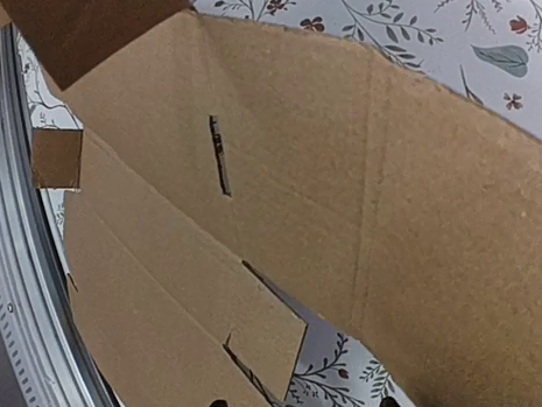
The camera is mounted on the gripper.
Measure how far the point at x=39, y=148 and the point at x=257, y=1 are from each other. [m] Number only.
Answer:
0.184
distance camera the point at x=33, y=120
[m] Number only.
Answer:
0.375
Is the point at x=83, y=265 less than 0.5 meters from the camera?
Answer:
yes
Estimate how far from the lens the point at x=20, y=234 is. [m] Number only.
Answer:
0.364
